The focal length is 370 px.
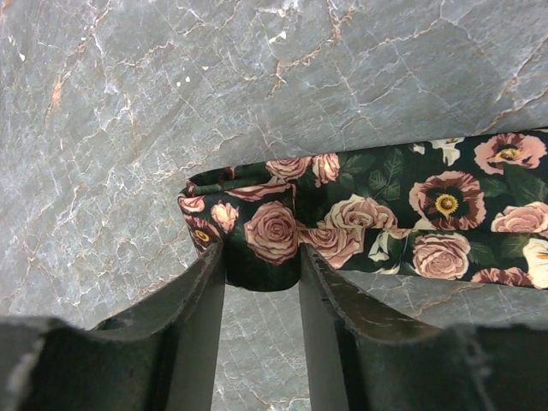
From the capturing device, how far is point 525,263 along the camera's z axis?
0.122m

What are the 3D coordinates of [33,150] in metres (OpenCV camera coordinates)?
(-0.195, -0.045, 0.295)

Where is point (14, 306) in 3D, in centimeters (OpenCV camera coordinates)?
(-25.0, 9.8, 34.9)

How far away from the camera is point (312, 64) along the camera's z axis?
160mm

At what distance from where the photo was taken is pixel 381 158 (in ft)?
0.451

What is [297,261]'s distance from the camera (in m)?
0.142

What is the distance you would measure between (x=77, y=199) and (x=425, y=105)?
0.791ft

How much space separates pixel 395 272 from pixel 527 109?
0.236 feet

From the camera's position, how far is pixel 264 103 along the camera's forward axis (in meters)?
0.175

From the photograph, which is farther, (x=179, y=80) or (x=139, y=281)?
(x=139, y=281)

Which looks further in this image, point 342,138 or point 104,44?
point 104,44

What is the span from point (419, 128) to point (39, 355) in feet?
0.454

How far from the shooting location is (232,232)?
137 mm

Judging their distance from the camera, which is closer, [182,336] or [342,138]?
[182,336]

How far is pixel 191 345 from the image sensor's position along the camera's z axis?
3.16 inches

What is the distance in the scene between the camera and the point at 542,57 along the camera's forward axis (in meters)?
0.118

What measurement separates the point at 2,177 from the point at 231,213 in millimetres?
306
